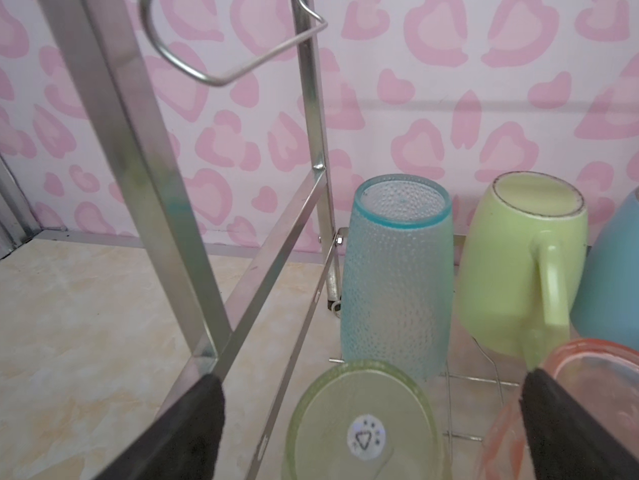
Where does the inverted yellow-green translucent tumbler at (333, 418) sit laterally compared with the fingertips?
Left by 0.012 meters.
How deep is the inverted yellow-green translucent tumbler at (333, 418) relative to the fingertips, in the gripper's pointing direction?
~0.012 meters.
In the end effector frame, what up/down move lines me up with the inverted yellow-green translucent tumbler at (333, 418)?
Down by 0.031 meters.
